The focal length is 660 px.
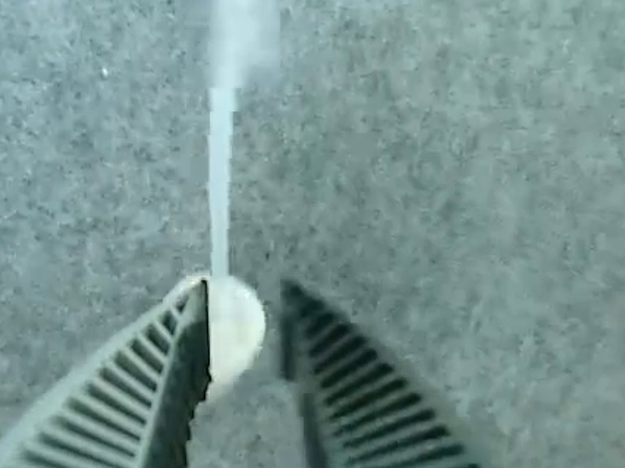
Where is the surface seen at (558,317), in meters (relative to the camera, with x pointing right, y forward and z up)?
(0.078, 0.216, -0.027)

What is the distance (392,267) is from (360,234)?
0.015m

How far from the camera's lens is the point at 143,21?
15.0 cm

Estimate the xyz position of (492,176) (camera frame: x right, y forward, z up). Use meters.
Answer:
(0.051, 0.191, 0.016)

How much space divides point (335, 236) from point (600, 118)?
0.088 m

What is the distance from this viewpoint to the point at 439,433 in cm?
9.4

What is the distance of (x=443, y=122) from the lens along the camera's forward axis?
0.598 ft

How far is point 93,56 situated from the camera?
5.87 inches

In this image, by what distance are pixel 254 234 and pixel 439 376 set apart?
0.078 m

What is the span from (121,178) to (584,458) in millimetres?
190

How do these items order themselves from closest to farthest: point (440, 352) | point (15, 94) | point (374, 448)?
point (374, 448), point (15, 94), point (440, 352)

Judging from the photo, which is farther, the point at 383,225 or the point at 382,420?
the point at 383,225

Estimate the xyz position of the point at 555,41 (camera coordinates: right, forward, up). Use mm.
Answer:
(67, 188, 53)

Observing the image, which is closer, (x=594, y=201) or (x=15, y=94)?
(x=15, y=94)

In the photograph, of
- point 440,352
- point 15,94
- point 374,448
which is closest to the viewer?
point 374,448

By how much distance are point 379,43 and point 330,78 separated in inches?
0.61

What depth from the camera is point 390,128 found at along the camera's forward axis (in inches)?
6.98

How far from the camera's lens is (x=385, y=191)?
0.182 m

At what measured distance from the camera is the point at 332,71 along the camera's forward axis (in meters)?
0.167

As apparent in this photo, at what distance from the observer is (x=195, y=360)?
121 millimetres

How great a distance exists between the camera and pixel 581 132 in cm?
19.9

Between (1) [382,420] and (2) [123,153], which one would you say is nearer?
(1) [382,420]

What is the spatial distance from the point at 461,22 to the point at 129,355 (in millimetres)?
123
